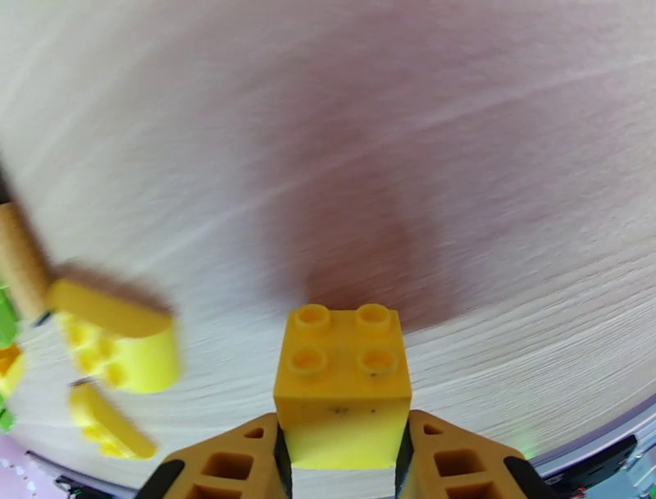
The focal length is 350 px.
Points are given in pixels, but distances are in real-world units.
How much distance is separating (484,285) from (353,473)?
0.132 m

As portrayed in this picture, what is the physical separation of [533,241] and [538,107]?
0.132 feet

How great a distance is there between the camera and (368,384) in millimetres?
74

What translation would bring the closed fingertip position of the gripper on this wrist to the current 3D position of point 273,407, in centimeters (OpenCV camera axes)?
(-3.0, 1.4, 4.5)

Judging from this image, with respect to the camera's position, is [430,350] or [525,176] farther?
[430,350]

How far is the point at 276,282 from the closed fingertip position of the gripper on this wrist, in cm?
4.9

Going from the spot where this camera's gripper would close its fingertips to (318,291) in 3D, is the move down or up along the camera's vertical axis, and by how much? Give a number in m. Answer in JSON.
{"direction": "up", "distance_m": 0.039}

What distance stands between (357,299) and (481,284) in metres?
0.039

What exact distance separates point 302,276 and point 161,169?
0.175ft

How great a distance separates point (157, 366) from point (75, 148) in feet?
0.276

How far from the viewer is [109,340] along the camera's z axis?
0.097 metres

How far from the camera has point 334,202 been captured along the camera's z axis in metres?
0.091

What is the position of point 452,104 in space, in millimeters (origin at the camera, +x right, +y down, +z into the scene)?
(28, -38, 76)

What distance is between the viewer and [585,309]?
104 millimetres

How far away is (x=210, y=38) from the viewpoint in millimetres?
70

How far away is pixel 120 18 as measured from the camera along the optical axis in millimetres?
64

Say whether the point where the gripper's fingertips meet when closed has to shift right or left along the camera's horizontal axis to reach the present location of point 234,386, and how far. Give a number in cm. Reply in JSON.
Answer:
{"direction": "left", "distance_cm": 4.5}

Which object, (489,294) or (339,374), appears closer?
(339,374)

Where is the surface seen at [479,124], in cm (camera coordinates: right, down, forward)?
(3.6, -3.4, 7.8)

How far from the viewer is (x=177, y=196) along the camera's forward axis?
92 mm

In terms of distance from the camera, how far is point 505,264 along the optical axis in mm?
97

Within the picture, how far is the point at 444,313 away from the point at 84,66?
0.472ft

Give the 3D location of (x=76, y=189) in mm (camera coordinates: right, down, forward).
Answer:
(-92, -24, 91)

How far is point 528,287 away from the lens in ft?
0.329
